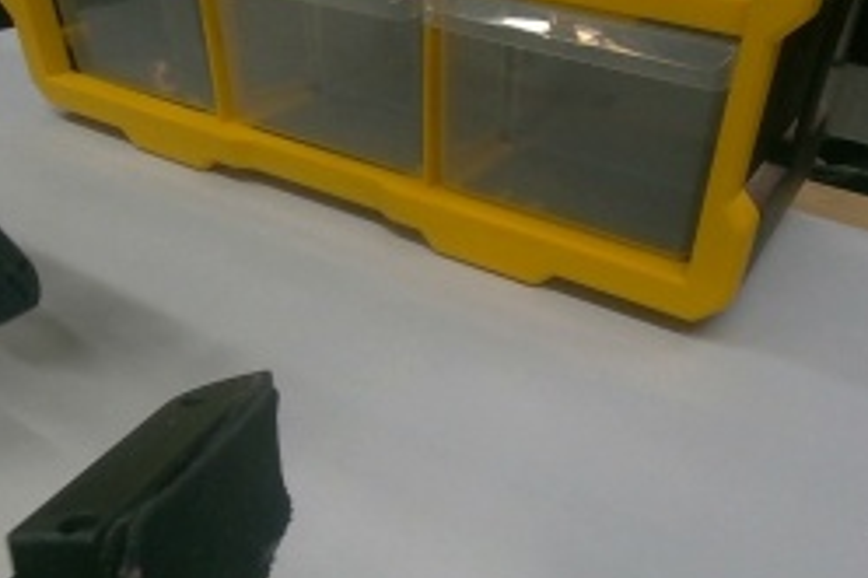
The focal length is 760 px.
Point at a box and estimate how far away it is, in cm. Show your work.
Pixel: (582, 92)
Endpoints: (547, 216), (586, 13)
Apparent size = sqrt((586 - 547)^2 + (216 - 13)^2) = 207 px
Physical size ≈ 7.8 cm
Depth = focal length * physical size / apparent size = 760 * 7.8 / 207 = 28.6 cm
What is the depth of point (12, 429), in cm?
23.2
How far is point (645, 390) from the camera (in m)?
0.265
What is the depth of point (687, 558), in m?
0.208
